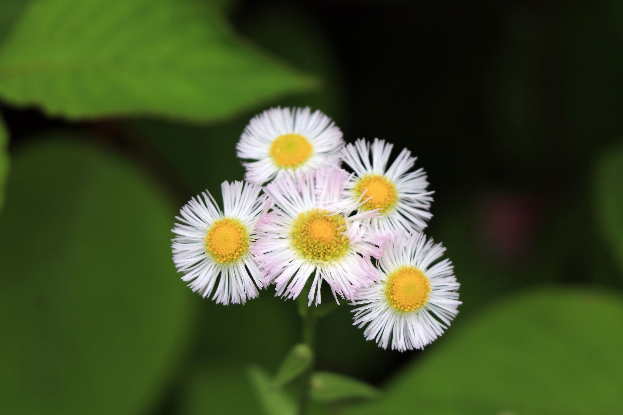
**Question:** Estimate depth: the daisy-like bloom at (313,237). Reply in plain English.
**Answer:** Depth: 5.1 inches.

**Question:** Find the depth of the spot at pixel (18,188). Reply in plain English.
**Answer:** The camera is 8.2 inches from the spot at pixel (18,188).

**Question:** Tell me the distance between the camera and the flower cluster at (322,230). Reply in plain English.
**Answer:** Looks like 5.1 inches.

